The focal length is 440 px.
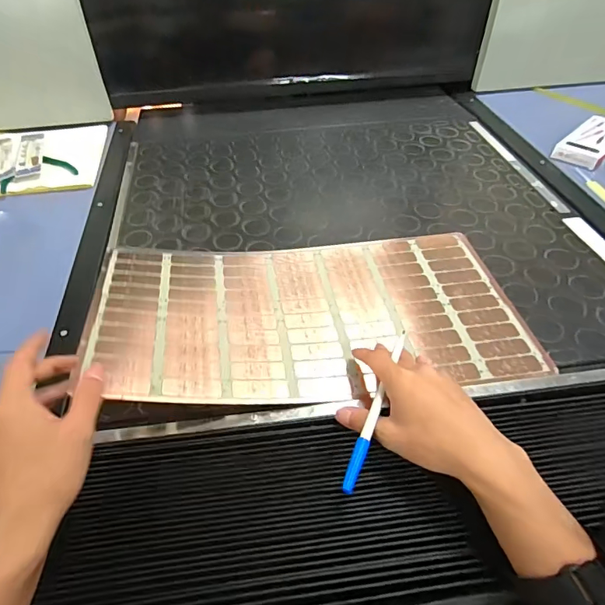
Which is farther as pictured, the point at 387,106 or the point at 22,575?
the point at 387,106

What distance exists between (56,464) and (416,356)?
364 mm

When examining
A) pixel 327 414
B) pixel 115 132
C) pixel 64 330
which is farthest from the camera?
pixel 115 132

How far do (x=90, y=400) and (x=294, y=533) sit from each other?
8.55 inches

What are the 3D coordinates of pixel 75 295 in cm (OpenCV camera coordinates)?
(-30.4, -0.9, 56.4)

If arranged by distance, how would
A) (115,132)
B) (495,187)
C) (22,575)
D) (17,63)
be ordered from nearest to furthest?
1. (22,575)
2. (495,187)
3. (115,132)
4. (17,63)

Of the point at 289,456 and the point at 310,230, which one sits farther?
the point at 310,230

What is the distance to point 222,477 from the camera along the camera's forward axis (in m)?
0.410

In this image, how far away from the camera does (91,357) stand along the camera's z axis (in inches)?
16.51

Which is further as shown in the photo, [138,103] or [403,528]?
[138,103]

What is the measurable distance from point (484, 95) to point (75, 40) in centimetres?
103.6

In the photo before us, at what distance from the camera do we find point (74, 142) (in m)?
0.852

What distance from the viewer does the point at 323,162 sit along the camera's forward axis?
80.5 cm

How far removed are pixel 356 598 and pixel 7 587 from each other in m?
0.265

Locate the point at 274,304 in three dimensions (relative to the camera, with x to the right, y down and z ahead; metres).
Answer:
(-0.035, 0.002, 0.550)

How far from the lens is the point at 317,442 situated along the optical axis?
0.430m

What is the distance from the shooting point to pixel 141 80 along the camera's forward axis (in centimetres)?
111.5

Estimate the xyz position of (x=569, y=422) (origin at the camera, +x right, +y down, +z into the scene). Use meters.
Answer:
(0.270, 0.122, 0.470)

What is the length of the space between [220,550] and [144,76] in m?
1.143

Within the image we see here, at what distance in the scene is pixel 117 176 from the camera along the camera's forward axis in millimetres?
774

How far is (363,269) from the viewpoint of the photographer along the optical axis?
59.7 centimetres

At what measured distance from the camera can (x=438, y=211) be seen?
68.6 centimetres

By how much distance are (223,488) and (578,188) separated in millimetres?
737
